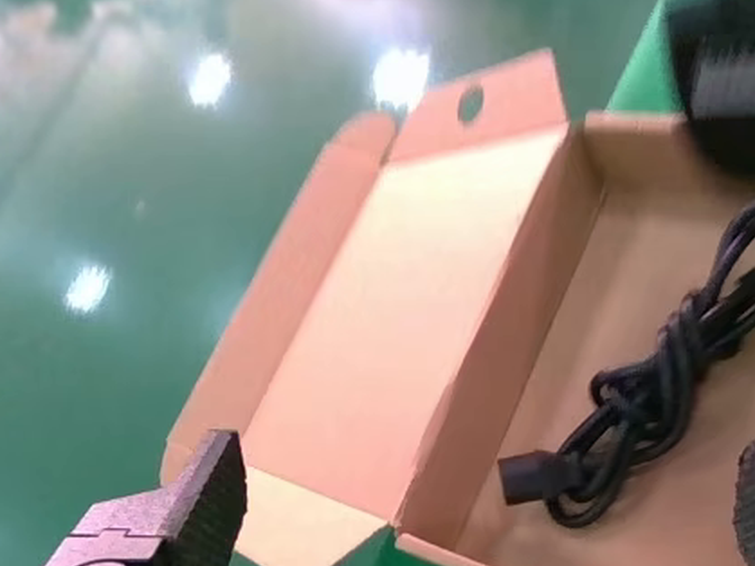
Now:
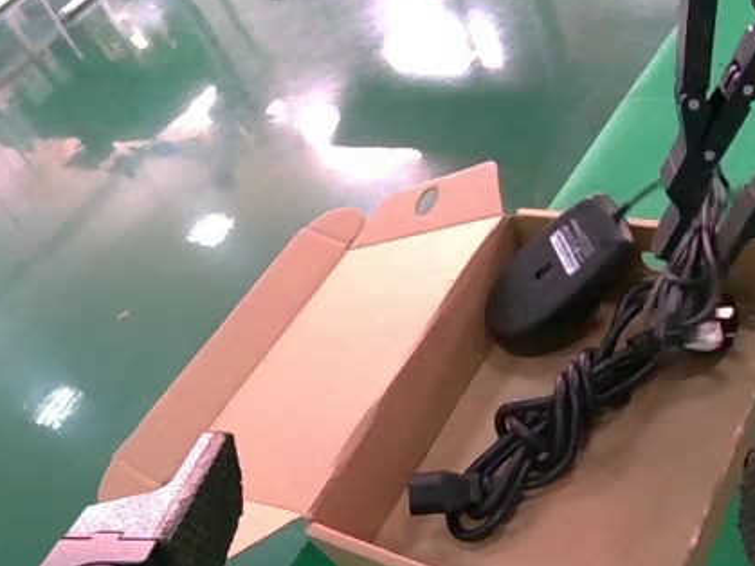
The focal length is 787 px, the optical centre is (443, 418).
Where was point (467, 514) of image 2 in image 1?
[569, 497]
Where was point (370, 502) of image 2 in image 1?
[461, 480]
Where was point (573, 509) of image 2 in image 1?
[688, 485]
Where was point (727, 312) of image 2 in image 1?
out of view
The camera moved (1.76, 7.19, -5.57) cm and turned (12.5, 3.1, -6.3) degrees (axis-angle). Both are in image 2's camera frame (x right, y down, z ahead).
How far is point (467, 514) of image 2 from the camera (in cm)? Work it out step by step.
Same point in image 1: (569, 497)
Lens distortion: small
With the camera's turn undone = (569, 497) rotated by (-12.5, -3.1, 6.3) degrees = (511, 688)
Parallax in y = 688 − 514 = 174 px
Pixels from centre = 688 − 418 = 270 px
Depth = (focal length × move down − pixels from centre × move ahead) / parallax = (787 × 7.19 − 270 × (-5.57)) / 174 = (5658.53 − (-1503.9)) / 174 = 7162.43 / 174 = 41.2 cm
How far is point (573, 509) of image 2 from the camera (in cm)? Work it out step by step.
Same point in image 1: (688, 485)
Lens distortion: small
With the camera's turn undone = (688, 485) rotated by (-12.5, -3.1, 6.3) degrees = (634, 687)
Parallax in y = 687 − 509 = 178 px
Pixels from centre = 687 − 418 = 269 px
Depth = (focal length × move down − pixels from centre × move ahead) / parallax = (787 × 7.19 − 269 × (-5.57)) / 178 = (5658.53 − (-1498.33)) / 178 = 7156.86 / 178 = 40.2 cm
